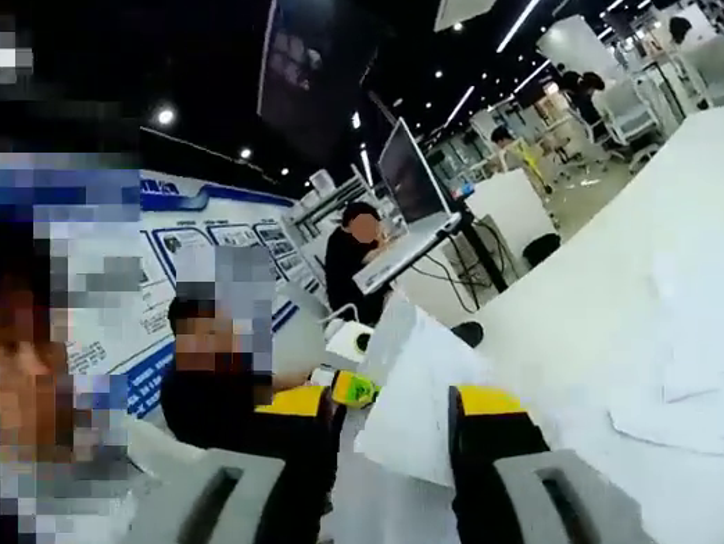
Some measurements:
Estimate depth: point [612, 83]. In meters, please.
Somewhere near 1.467 m.
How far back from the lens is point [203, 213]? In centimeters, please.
I'd say 254.2 cm.
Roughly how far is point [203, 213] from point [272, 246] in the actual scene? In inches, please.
They're about 50.3 in apart.
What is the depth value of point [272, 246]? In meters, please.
About 3.735 m from the camera.
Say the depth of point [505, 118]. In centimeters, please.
It's about 407.7 cm away.
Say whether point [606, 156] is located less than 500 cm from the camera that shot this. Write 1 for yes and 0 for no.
1
